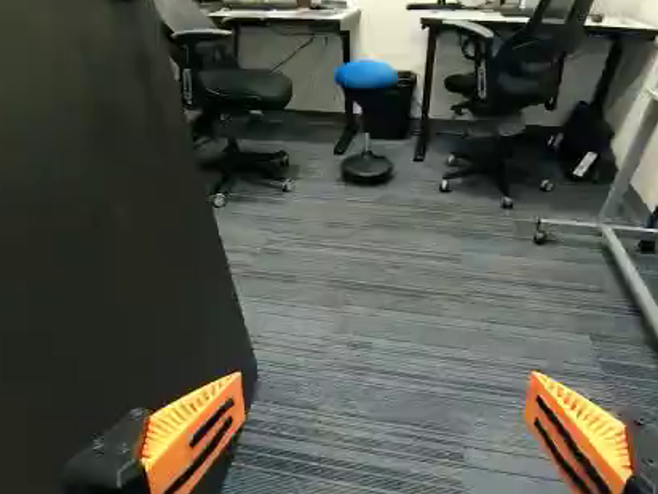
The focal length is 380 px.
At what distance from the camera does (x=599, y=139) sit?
2155mm

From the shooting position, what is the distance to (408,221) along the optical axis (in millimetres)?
1941

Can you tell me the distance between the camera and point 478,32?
1709 mm

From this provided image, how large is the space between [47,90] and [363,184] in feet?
6.285

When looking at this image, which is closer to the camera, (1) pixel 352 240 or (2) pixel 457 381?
(2) pixel 457 381

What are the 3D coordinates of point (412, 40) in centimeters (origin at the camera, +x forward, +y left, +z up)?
(274.6, -58.4, 139.9)

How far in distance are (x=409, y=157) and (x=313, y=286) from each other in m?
1.446

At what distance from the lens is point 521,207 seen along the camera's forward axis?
2013 millimetres

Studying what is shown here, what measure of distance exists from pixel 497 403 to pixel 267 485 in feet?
2.243

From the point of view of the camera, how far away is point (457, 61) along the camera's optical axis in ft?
8.830

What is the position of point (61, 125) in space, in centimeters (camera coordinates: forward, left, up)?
(48.1, 29.7, 13.3)

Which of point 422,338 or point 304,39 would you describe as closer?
point 422,338

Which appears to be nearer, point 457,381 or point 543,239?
point 457,381

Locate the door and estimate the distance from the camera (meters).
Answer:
(26,218), 0.430 meters

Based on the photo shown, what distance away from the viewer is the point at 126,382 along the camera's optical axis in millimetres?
579

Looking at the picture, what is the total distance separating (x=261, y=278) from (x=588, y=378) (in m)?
1.254

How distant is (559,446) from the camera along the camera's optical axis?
0.133m

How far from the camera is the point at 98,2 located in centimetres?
53.6

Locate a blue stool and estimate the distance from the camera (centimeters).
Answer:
(366, 77), 199.1 centimeters
